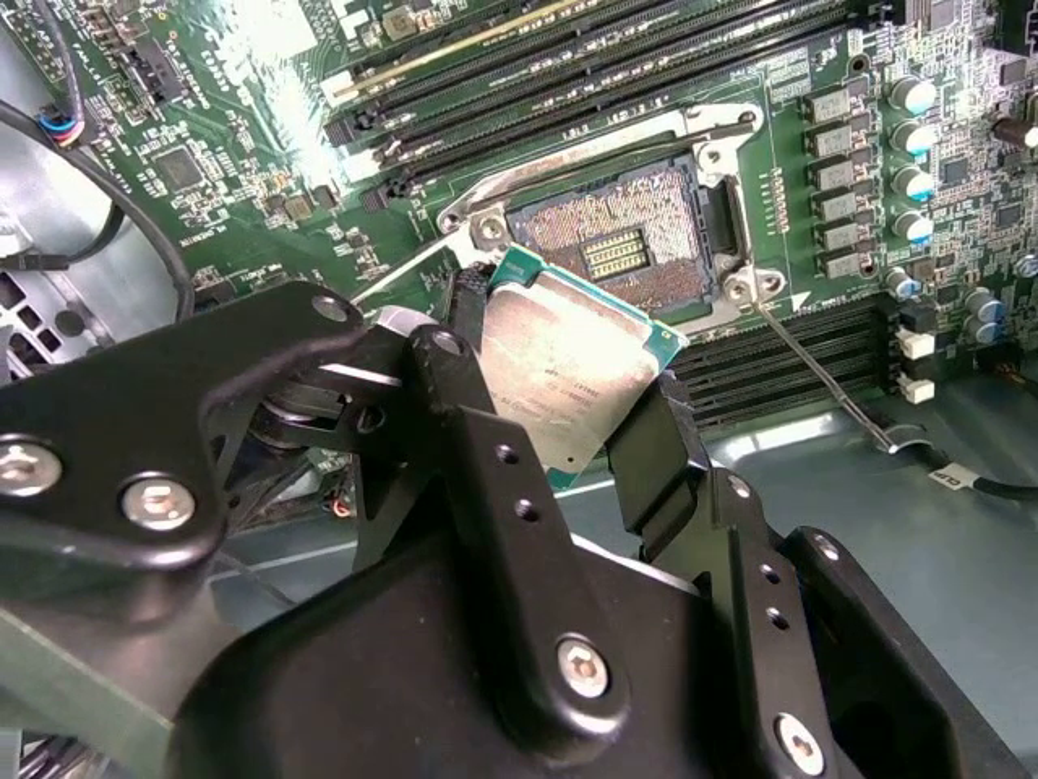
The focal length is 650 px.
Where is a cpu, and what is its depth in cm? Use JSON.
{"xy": [565, 361], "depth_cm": 14.8}
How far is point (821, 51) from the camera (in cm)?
17.7
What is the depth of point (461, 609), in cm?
7.3
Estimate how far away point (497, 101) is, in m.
0.184
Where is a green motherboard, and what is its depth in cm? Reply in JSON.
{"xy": [213, 130], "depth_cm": 19.2}
